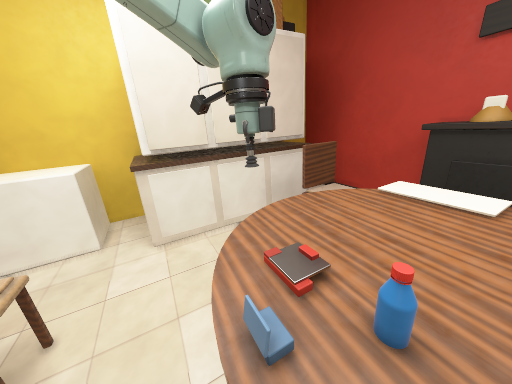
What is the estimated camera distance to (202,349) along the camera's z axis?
3.631ft

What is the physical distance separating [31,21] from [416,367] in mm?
3693

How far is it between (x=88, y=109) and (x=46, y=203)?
4.062 ft

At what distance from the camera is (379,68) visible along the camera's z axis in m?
2.623

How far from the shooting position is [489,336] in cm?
38.4

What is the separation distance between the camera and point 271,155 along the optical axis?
99.86 inches

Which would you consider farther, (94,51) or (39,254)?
(94,51)

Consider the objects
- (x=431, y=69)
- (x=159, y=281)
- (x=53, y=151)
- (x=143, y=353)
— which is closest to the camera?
(x=143, y=353)

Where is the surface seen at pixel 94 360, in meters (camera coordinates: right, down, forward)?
(-0.882, 0.920, 1.090)

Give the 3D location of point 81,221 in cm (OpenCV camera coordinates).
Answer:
(-175.5, 29.7, 200.6)

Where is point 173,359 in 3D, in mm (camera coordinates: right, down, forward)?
(-442, 897, 1068)

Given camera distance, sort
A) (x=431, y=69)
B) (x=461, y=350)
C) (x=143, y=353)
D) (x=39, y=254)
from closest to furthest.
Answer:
1. (x=461, y=350)
2. (x=143, y=353)
3. (x=39, y=254)
4. (x=431, y=69)

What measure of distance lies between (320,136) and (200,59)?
3.741m

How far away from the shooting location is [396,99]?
252.5cm

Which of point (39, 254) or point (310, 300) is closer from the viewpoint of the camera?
point (310, 300)

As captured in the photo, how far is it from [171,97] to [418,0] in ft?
9.259

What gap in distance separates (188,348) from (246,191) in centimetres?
165.1

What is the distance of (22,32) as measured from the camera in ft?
6.648

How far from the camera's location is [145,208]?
1984 mm

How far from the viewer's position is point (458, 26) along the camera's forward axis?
1.939 m

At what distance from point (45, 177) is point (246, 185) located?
1906mm

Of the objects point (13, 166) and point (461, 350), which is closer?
point (461, 350)

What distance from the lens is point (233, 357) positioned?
0.379 metres
